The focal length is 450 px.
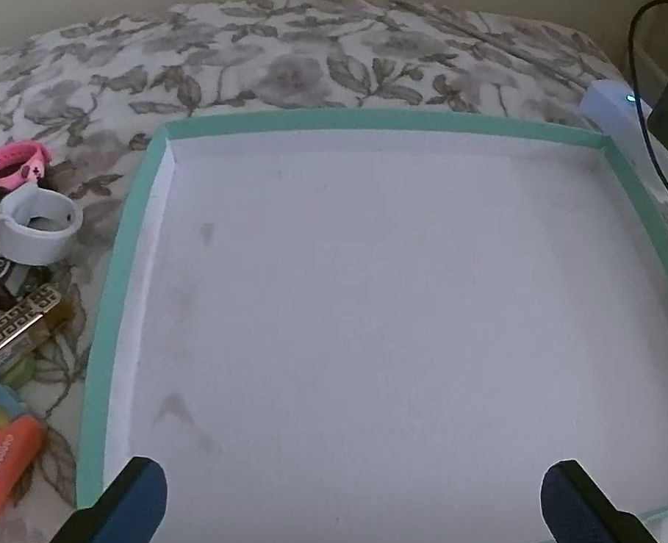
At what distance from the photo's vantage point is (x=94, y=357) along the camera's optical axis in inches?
6.16

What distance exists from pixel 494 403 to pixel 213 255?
14.9 centimetres

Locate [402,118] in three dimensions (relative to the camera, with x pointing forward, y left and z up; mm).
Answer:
(251, -39, 90)

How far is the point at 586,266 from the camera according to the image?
0.731 ft

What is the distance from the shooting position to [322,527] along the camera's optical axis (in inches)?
5.85

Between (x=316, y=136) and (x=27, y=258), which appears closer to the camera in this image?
(x=27, y=258)

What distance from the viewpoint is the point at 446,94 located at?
12.34 inches

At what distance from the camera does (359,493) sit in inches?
6.15

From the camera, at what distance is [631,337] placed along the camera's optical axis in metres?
0.197

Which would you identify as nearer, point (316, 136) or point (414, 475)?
point (414, 475)

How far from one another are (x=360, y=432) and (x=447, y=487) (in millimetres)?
41

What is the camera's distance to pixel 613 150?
251 millimetres

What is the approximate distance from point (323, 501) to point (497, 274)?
13.7 centimetres

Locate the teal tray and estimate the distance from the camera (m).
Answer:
(122, 282), 0.184 m

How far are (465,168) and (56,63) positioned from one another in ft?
1.355

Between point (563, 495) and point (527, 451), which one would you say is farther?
point (527, 451)

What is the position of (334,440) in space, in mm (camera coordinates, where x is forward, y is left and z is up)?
(168, 0, -66)

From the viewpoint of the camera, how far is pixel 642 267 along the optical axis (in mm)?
224
